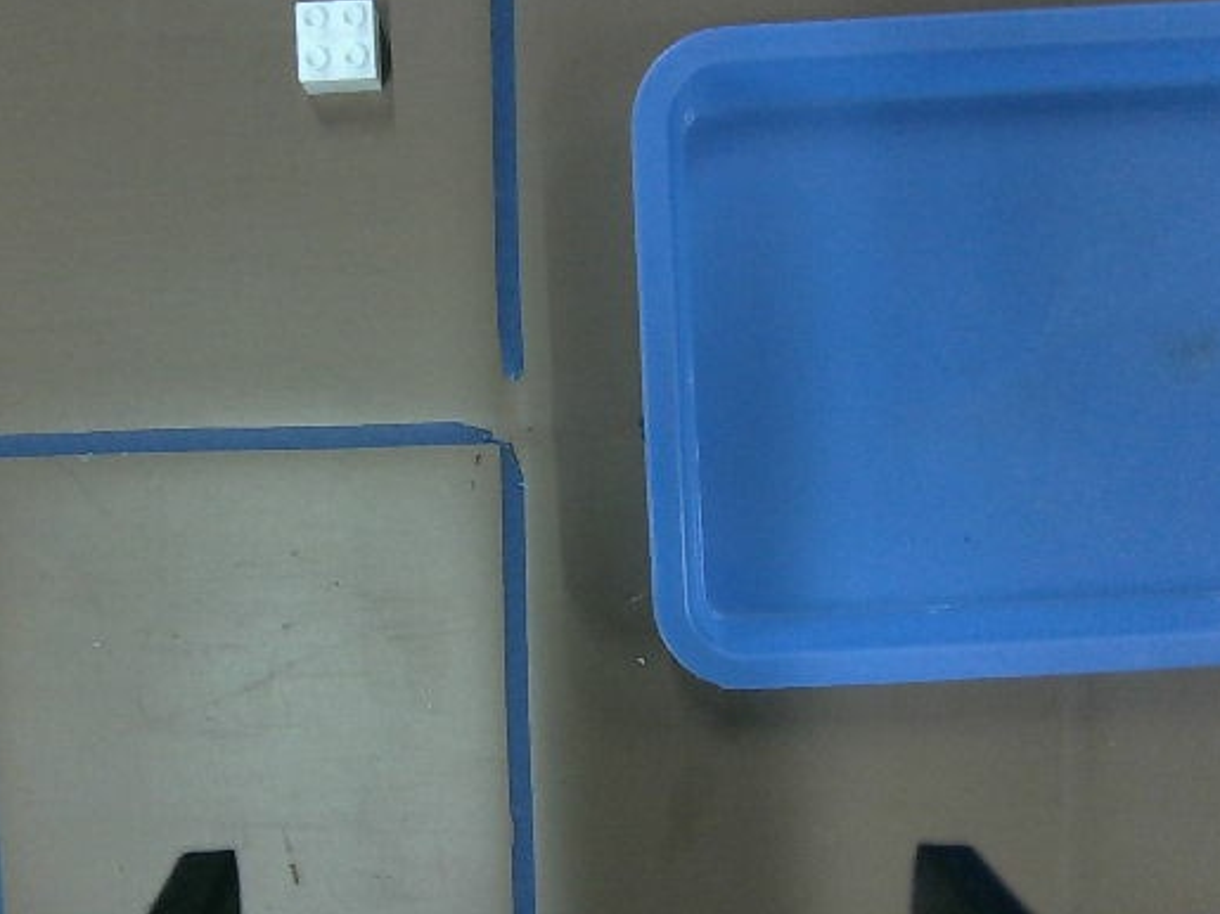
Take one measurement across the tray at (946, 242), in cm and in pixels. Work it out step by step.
Actual size ≈ 26.2 cm
Opposite edges: (937, 17), (966, 677)
Size in the image = √((966 − 937)² + (677 − 17)²) = 661 px
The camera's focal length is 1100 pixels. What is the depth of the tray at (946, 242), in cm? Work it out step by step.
Distance from the camera = focal length × actual size / size in the image = 1100 × 26.2 / 661 = 43.6 cm
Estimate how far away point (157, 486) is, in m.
0.48
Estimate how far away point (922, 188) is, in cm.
46.3
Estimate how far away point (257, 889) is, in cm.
49.3
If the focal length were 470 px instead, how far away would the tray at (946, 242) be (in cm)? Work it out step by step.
Distance from the camera = focal length × actual size / size in the image = 470 × 26.2 / 661 = 18.6 cm
